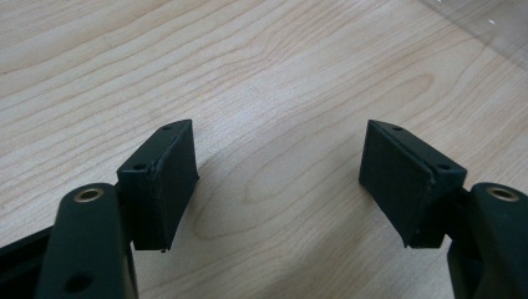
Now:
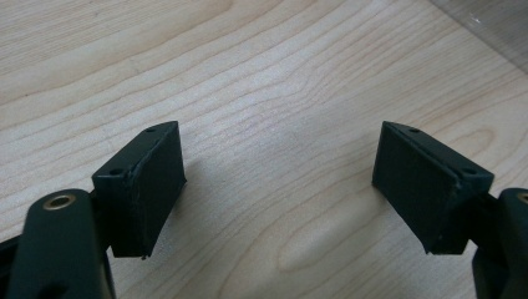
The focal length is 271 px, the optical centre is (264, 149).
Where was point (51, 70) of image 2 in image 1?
[27, 50]
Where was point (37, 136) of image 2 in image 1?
[19, 107]
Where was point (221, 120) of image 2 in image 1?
[190, 82]
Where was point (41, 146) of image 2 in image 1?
[23, 116]
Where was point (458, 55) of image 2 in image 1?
[402, 14]
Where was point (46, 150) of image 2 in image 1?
[28, 118]
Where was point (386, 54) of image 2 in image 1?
[338, 17]
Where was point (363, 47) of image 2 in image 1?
[316, 13]
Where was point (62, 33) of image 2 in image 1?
[36, 17]
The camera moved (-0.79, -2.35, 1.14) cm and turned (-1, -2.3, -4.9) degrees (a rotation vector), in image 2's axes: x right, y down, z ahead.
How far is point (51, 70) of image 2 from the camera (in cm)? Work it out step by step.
Match in image 1: (27, 50)
Lens distortion: small
Corrected for the turn = (27, 50) rotated by (1, 2.3, 4.9) degrees = (53, 29)
Shift in y = 29 − 70 = -41 px
Pixels from centre = 29 − 149 = -120 px
Depth = (focal length × move down − pixels from centre × move ahead) ÷ shift = (271 × (-2.35) − (-120) × 1.14) ÷ (-41) = (-636.85 − (-136.8)) ÷ (-41) = -500.05 ÷ (-41) = 12.2 cm
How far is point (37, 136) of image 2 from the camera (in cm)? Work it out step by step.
Match in image 1: (19, 107)
Lens distortion: small
Corrected for the turn = (19, 107) rotated by (1, 2.3, 4.9) degrees = (42, 84)
Shift in y = 84 − 136 = -52 px
Pixels from centre = 84 − 149 = -65 px
Depth = (focal length × move down − pixels from centre × move ahead) ÷ shift = (271 × (-2.35) − (-65) × 1.14) ÷ (-52) = (-636.85 − (-74.1)) ÷ (-52) = -562.75 ÷ (-52) = 10.8 cm
